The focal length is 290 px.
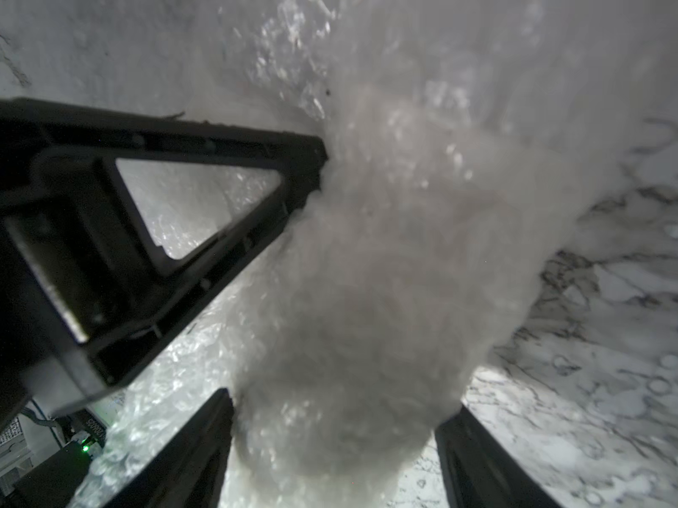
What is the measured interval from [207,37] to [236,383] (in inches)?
5.48

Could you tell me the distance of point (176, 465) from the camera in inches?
2.58

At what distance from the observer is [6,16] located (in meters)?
0.201

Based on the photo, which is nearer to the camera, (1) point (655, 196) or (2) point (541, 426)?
(1) point (655, 196)

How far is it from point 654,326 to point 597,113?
0.060 metres

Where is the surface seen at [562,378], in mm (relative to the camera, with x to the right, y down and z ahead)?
(76, 39, 99)

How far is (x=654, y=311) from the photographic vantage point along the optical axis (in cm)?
8.4

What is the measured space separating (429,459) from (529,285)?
0.088 meters

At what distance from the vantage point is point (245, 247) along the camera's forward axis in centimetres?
8.4

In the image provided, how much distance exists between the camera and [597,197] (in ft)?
0.273

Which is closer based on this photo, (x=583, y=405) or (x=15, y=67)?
(x=583, y=405)

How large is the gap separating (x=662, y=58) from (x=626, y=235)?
0.138 ft

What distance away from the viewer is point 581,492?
10.5 cm

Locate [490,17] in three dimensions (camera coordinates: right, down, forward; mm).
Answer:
(44, -65, 83)

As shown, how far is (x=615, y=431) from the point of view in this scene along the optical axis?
9.6 cm

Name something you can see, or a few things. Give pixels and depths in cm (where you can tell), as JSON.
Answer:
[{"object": "bubble wrap", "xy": [378, 264]}, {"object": "table", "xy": [643, 418], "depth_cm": 9.1}]

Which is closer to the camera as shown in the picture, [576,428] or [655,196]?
[655,196]

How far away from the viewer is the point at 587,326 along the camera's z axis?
92mm
